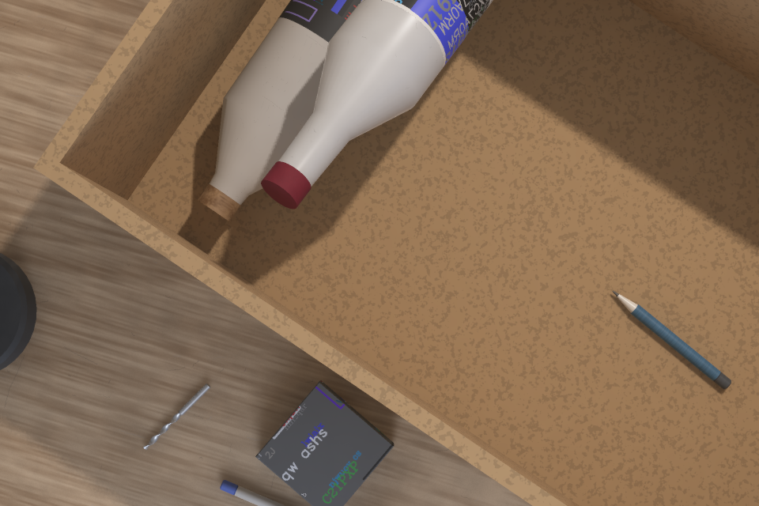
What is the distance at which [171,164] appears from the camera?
1013 mm

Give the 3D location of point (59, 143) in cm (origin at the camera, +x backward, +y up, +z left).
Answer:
(-79.5, 7.2, 21.0)

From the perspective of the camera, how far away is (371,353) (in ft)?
3.288

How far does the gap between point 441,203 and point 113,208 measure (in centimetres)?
31.4

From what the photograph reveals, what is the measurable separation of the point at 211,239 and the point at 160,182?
0.064m

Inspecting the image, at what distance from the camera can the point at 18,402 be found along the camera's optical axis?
1.002 metres

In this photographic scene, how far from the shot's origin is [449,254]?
1.008 metres

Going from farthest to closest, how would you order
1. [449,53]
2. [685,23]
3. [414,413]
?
[685,23]
[449,53]
[414,413]

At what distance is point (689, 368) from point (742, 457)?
3.30 inches

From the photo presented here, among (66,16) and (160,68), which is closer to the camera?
(160,68)

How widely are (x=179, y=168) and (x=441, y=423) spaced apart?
35.8 centimetres

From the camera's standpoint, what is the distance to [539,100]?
1017mm

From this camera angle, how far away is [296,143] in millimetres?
829

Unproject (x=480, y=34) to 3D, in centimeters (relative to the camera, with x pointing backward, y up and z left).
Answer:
(-102.1, 18.4, -8.5)

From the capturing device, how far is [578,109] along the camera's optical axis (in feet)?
3.336

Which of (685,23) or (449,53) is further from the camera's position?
(685,23)

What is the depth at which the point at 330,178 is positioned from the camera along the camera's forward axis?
1.012m
